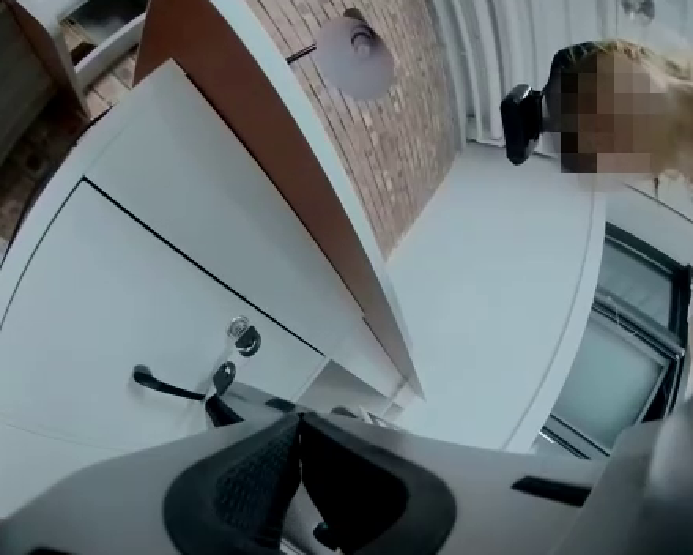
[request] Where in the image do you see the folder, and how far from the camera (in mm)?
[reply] Not visible.
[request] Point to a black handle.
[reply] (170,387)
